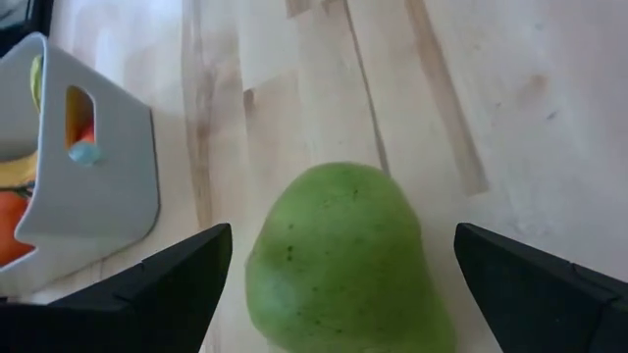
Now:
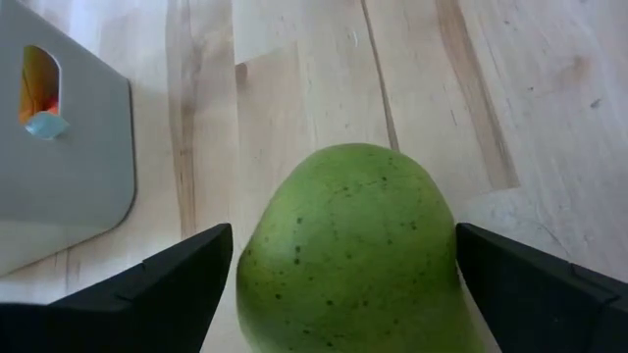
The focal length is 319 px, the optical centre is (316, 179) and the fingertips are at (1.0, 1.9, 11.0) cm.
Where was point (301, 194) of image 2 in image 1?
[292, 206]
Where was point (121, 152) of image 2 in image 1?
[145, 172]
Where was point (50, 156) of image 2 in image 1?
[89, 179]
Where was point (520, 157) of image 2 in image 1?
[489, 164]
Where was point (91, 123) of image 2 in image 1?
[121, 148]
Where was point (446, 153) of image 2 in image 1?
[428, 162]
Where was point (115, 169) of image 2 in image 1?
[141, 187]
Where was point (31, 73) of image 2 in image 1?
[70, 105]
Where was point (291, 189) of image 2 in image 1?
[285, 202]
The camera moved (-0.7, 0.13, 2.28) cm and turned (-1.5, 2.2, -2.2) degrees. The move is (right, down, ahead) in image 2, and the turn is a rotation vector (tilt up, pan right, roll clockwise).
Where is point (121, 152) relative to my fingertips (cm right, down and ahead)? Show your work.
Match in image 1: (145, 172)
Lens distortion: small
Corrected for the turn = (145, 172) rotated by (1.5, -2.2, 2.2) degrees = (129, 156)
Parallax in x = 129 − 121 = 8 px, too small to triangulate
Depth by eye ≈ 20.9 cm
Right of the camera ≈ -13.0 cm
Down from the camera ≈ -1.8 cm
From the fingertips = (right, down, depth) − fingertips = (-13.0, -1.8, 20.9) − (1.0, 1.9, 11.0) = (-14.0, -3.7, 9.9) cm
If I closed now, would that point be between the fingertips? no
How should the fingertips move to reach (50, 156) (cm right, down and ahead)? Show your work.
Match in image 1: (89, 179)
Lens distortion: small
Corrected for the turn = (89, 179) rotated by (1.5, -2.2, 2.2) degrees = (70, 161)
Parallax in x = 70 − 50 = 20 px
Pixels from centre = 70 − 316 = -246 px
Depth = (focal length × move right − pixels from centre × move ahead) / parallax = (319 × (-0.7) − (-246) × 2.28) / 20 = (-223.3 − (-560.88)) / 20 = 337.58 / 20 = 16.9 cm
Right of the camera ≈ -14.3 cm
Down from the camera ≈ -1.2 cm
From the fingertips = (right, down, depth) − fingertips = (-14.3, -1.2, 16.9) − (1.0, 1.9, 11.0) = (-15.3, -3.1, 5.9) cm
If I closed now, would that point be between the fingertips? no
